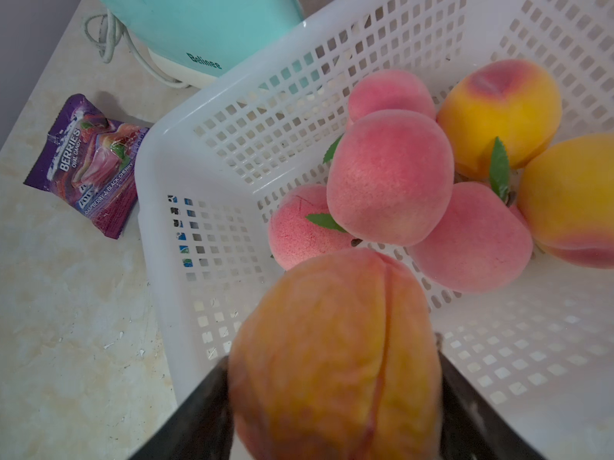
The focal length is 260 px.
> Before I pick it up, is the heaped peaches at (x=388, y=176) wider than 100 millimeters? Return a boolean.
False
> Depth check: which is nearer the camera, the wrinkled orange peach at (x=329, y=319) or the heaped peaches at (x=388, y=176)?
wrinkled orange peach
